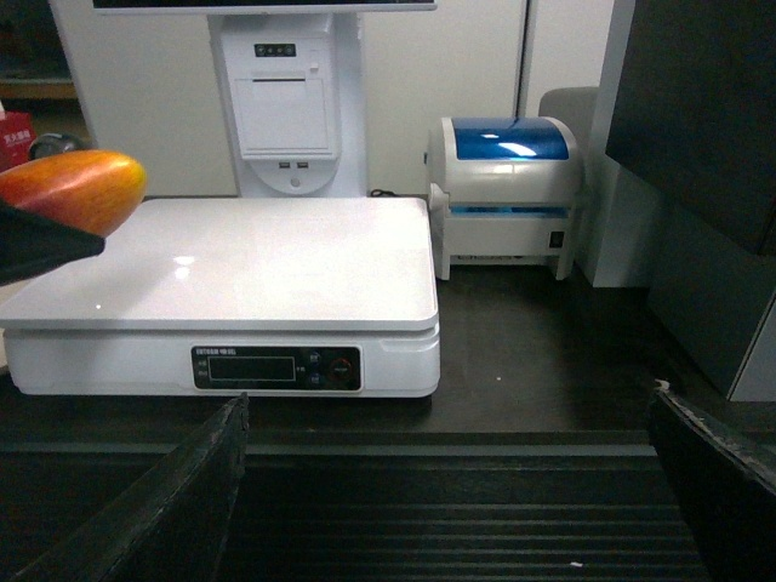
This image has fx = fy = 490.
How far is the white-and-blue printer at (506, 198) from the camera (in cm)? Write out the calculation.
True size ≈ 16.7 cm
Endpoints: (429, 198), (576, 198)
Size in pixels = 576 - 429 = 147 px
Distance from the camera = focal length * true size / size in pixels = 490 * 16.7 / 147 = 55.7 cm
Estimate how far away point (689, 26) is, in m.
0.36
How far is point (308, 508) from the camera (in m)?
0.42
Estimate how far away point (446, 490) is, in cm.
41.6
